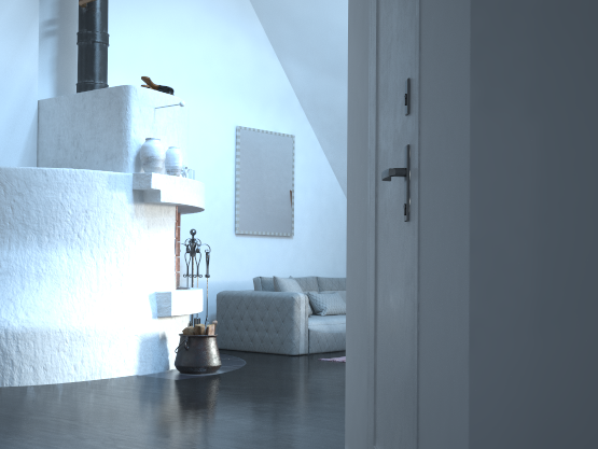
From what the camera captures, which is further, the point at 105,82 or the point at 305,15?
the point at 305,15

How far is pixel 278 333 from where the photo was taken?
9.33 m

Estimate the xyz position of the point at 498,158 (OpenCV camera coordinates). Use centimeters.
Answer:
(41, -13, 197)

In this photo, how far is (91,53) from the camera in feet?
27.8

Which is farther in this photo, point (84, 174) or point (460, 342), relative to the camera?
point (84, 174)

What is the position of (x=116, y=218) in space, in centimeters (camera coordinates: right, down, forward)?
(-143, -5, 745)

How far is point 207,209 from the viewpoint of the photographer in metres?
10.2

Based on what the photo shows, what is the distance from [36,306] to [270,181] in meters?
4.50

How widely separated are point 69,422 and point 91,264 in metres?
2.28

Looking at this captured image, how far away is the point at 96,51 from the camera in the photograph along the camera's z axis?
8480 mm

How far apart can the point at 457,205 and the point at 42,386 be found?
5200 millimetres

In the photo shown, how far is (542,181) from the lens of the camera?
1.90 metres

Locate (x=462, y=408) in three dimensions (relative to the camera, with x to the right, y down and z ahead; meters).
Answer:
(0.35, 0.39, 2.04)

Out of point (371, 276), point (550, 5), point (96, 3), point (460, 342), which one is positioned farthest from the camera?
point (96, 3)

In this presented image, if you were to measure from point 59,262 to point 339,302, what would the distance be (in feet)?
13.4

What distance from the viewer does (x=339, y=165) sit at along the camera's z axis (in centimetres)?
1173

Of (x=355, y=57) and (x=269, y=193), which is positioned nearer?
(x=355, y=57)

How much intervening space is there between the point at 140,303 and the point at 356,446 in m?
4.02

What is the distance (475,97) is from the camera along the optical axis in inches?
78.9

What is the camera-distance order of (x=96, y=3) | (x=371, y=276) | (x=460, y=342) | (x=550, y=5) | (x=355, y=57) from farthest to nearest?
1. (x=96, y=3)
2. (x=355, y=57)
3. (x=371, y=276)
4. (x=460, y=342)
5. (x=550, y=5)

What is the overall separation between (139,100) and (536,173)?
240 inches

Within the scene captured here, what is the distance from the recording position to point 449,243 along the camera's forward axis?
7.16 ft

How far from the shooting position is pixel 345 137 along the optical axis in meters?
11.4
